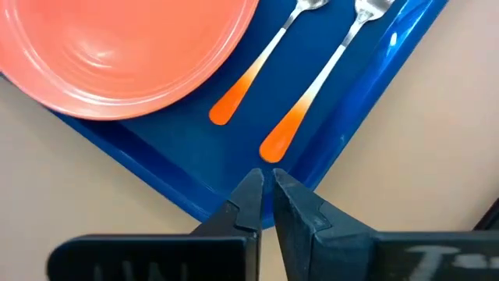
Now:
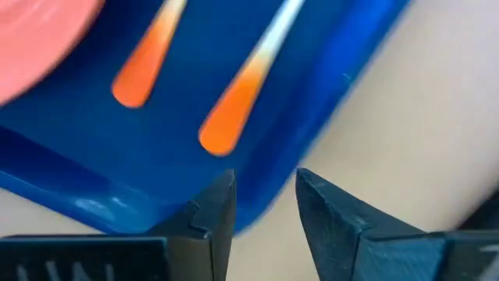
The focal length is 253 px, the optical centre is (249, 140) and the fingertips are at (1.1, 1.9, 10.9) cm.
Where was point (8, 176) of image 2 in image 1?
[137, 164]
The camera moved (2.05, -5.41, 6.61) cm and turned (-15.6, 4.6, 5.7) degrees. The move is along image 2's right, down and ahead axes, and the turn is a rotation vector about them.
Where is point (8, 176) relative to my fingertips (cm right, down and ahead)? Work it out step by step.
Same point in image 1: (137, 164)
Lens distortion: small
With the camera's turn undone = (137, 164) rotated by (15.6, -4.6, -5.7) degrees = (111, 107)
Parallax in x = 111 - 8 = 103 px
Pixels from centre = 111 - 249 = -138 px
Depth = (focal length · move right - pixels from centre · move ahead) / parallax = (253 · 2.05 - (-138) · 6.61) / 103 = (518.65 - (-912.18)) / 103 = 1430.83 / 103 = 13.9 cm
Right of the camera ≈ -13.4 cm
Down from the camera ≈ 2.0 cm
From the fingertips = (right, down, depth) - fingertips = (-13.4, 2.0, 13.9) - (1.1, 1.9, 10.9) = (-14.5, 0.1, 3.0) cm
Between the fingers? no
